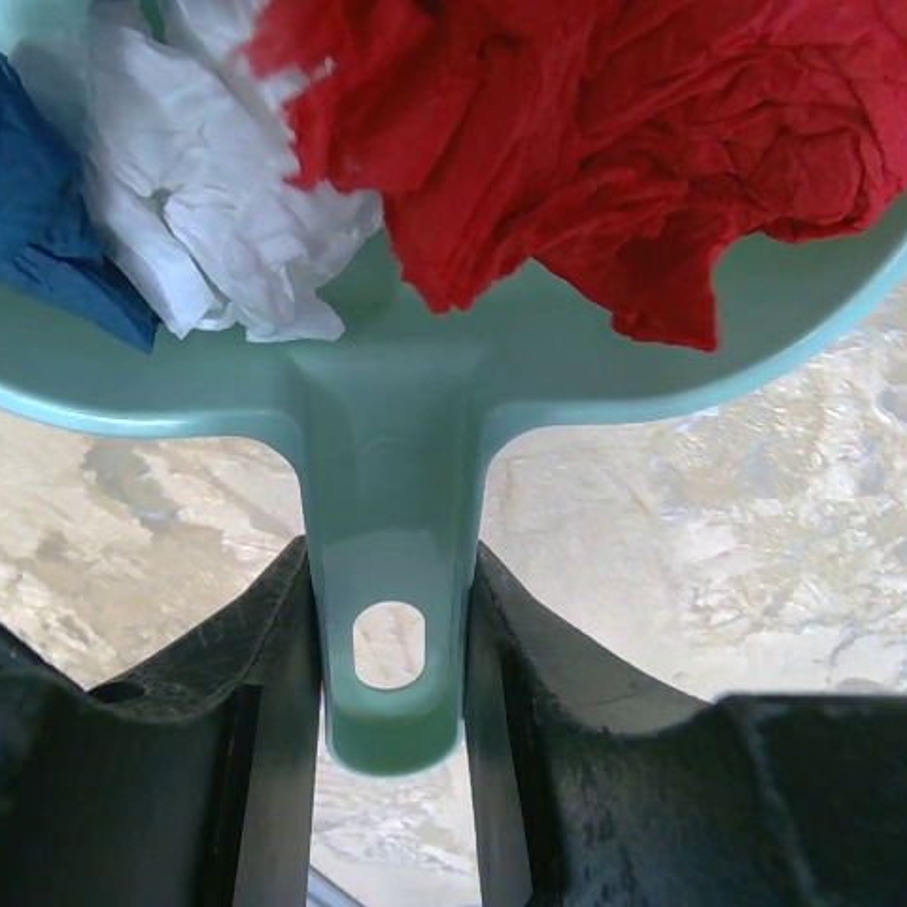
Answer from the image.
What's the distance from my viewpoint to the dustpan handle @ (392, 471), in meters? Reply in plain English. In camera coordinates, the dustpan handle @ (392, 471) has a depth of 0.109 m.
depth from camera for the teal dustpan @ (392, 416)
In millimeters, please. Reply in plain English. The depth of the teal dustpan @ (392, 416) is 106 mm.
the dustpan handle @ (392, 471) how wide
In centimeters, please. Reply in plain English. The width of the dustpan handle @ (392, 471) is 2.6 cm.
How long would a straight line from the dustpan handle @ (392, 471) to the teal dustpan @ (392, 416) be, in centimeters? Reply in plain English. The straight-line distance between the dustpan handle @ (392, 471) and the teal dustpan @ (392, 416) is 0.8 cm.
